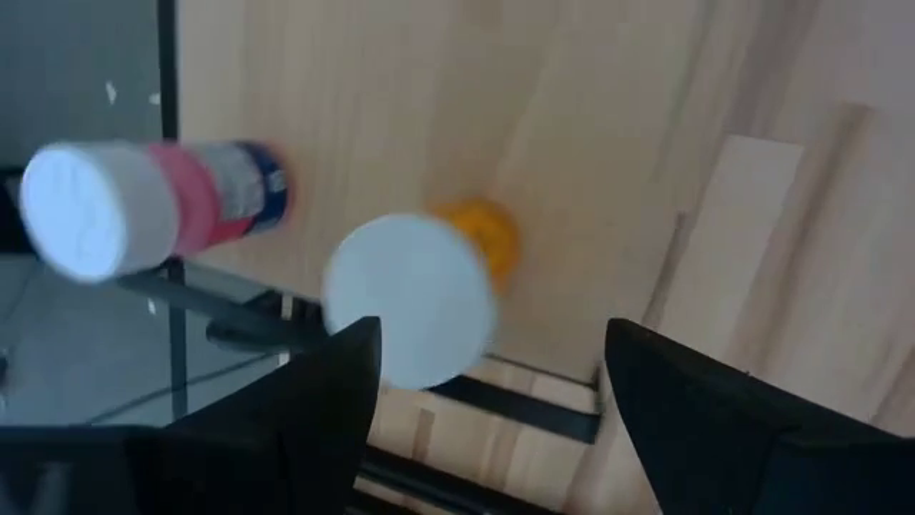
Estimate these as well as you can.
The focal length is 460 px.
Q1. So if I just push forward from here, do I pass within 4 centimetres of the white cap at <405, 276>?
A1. yes

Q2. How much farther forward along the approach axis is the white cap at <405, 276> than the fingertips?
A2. ~1.1 centimetres

